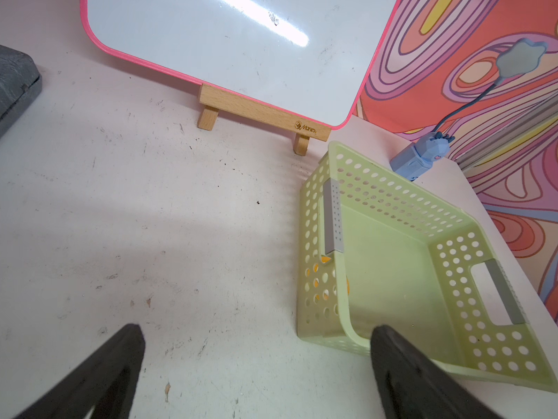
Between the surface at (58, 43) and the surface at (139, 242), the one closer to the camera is the surface at (139, 242).
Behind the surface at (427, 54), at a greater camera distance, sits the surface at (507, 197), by 20.0 cm.
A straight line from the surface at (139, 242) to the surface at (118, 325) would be 6.5 cm long.
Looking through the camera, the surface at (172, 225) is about 22.7 cm away.
